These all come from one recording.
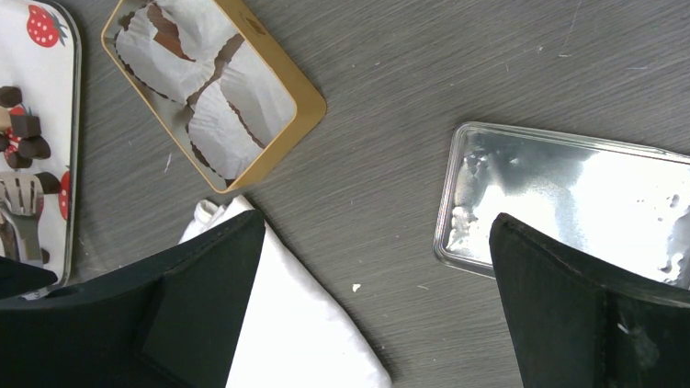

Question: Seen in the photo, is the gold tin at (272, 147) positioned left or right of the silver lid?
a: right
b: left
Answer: b

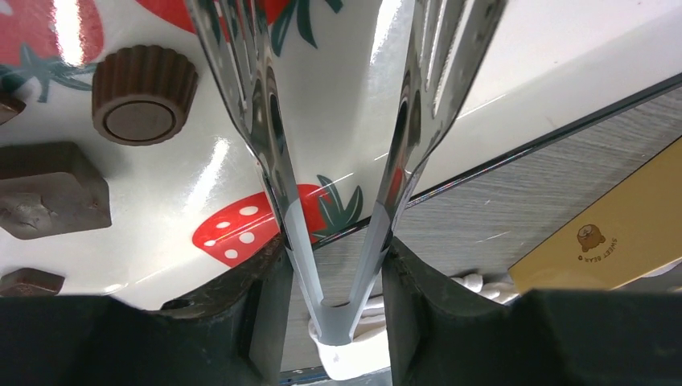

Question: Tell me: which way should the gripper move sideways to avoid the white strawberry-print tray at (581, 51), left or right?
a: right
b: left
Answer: b

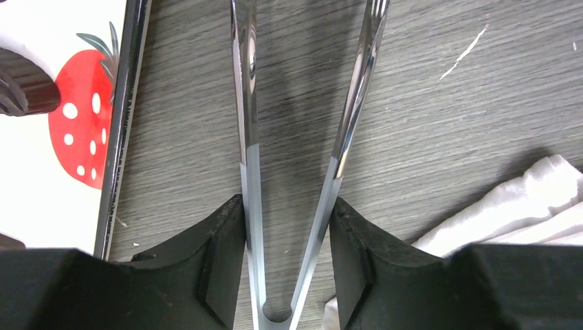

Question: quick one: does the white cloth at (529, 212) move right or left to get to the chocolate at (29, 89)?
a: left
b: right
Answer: a

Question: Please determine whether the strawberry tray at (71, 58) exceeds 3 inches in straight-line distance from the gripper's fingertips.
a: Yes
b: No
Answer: a

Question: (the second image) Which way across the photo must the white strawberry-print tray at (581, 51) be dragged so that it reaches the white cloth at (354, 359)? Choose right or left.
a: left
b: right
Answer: a

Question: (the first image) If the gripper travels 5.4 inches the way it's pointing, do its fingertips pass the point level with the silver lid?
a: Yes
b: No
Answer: a

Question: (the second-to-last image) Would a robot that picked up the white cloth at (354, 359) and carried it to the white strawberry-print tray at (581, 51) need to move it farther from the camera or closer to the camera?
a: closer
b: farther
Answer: a

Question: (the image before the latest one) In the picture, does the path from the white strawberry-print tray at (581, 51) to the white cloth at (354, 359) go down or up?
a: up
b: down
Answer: b

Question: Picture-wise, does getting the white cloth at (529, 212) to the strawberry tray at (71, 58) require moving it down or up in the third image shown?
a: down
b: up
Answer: b

